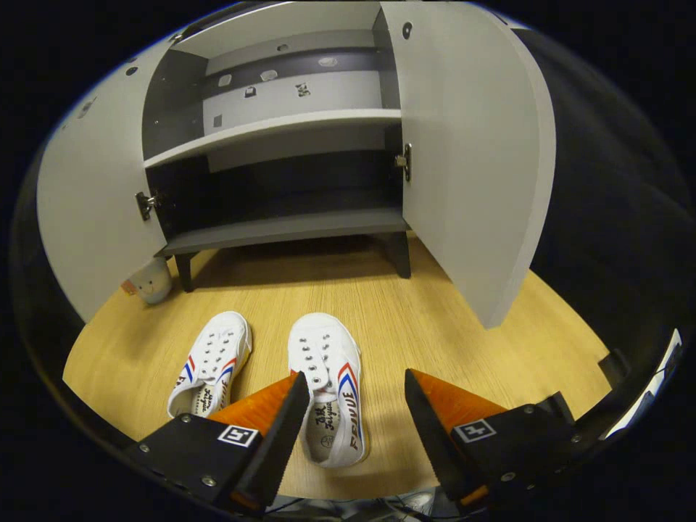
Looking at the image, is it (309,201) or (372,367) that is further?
(309,201)

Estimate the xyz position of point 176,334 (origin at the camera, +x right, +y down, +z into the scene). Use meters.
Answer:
(-0.311, 0.148, 0.314)

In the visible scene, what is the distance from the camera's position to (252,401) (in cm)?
9.7

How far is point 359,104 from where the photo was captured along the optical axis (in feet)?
1.574

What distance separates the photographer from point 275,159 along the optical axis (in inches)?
20.83

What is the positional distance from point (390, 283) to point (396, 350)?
164 mm

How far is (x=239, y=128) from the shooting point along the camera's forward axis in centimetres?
26.4

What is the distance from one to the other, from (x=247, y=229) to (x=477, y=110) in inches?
15.57

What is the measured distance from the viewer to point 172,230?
390 millimetres

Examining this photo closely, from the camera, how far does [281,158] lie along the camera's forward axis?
529 mm

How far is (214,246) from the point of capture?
1.192ft

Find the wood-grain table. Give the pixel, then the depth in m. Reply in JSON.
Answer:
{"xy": [466, 341], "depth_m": 0.288}

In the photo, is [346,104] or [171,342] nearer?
[171,342]

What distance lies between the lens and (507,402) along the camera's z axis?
18.3 centimetres

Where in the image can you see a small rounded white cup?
(151, 280)

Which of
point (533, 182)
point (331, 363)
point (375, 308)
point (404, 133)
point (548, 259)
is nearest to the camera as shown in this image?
point (533, 182)

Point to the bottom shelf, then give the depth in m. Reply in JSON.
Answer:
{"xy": [285, 228], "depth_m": 0.379}

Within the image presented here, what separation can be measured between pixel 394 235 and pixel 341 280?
0.137 m

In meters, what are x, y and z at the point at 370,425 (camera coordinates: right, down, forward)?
(0.023, 0.206, 0.193)

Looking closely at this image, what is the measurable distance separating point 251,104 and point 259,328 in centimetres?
63.0

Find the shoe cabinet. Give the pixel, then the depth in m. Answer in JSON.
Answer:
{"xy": [285, 181], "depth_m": 0.562}
